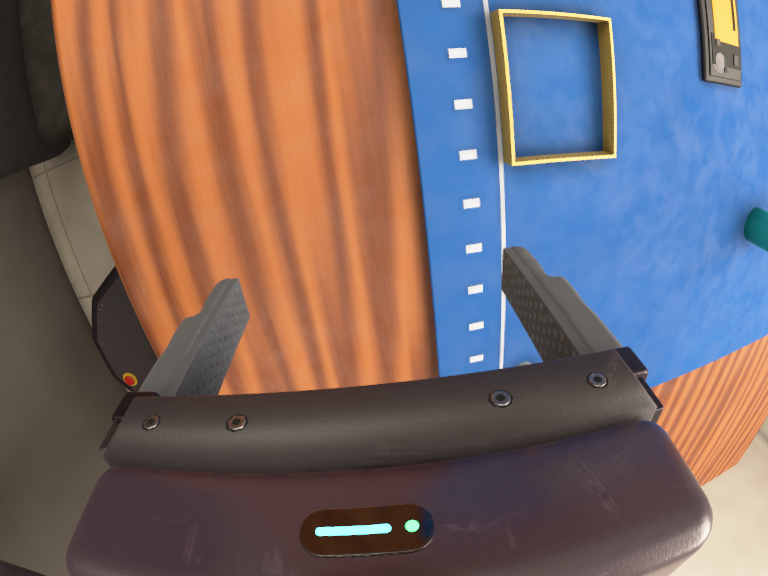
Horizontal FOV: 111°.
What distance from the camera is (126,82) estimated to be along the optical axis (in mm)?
256

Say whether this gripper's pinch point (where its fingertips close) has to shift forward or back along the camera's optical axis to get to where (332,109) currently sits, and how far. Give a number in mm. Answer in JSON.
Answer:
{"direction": "forward", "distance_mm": 132}

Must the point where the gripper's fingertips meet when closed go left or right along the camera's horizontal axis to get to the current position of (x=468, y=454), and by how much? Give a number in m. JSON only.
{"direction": "right", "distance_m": 0.019}

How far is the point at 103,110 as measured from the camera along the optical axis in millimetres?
262

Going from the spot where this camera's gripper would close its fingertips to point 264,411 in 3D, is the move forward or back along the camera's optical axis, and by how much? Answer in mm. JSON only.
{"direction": "back", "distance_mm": 91}

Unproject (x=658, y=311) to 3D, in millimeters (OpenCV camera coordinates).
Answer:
(354, 30, 427)

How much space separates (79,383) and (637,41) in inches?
61.46

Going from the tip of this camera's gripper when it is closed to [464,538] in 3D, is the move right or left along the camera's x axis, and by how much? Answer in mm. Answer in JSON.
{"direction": "right", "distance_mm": 16}

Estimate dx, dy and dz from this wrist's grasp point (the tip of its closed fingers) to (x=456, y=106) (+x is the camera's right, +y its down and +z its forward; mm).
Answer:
(63, -144, 129)

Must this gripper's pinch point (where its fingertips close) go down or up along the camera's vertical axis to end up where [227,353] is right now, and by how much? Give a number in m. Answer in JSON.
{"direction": "down", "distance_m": 0.026}

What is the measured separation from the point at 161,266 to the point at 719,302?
720 mm

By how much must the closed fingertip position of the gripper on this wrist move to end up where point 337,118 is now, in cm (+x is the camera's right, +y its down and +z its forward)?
(-3.3, -13.5, 13.6)

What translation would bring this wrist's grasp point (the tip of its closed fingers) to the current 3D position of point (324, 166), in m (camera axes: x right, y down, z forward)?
(-0.044, -0.099, 0.153)

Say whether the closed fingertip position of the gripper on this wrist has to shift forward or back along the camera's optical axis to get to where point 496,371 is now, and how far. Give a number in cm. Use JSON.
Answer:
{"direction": "back", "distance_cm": 8.8}

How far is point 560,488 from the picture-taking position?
5.0 centimetres

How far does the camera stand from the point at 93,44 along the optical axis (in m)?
0.232

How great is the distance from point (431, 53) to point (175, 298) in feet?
1.055

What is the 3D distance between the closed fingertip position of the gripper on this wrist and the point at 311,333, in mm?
242

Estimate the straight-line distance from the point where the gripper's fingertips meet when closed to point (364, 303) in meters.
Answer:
0.220

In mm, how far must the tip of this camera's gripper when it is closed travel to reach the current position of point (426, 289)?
224
